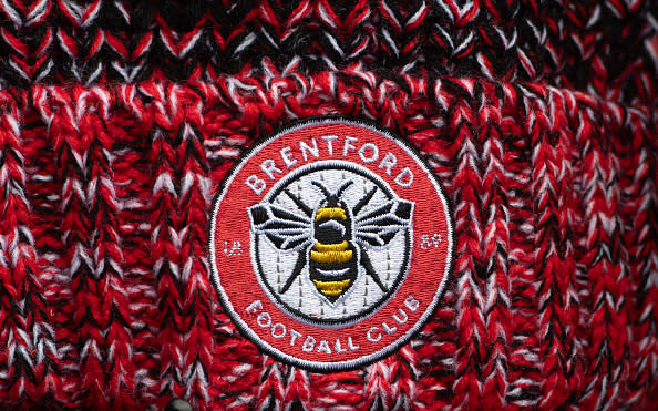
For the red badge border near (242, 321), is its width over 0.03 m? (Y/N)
Y
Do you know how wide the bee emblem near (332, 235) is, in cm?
About 3.7 cm.
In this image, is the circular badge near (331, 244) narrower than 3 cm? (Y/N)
N
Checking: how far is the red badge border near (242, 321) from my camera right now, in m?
0.225 m or so.
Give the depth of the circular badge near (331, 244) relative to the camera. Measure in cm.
22.5 cm.
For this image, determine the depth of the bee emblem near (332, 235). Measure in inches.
Roughly 8.8 in.
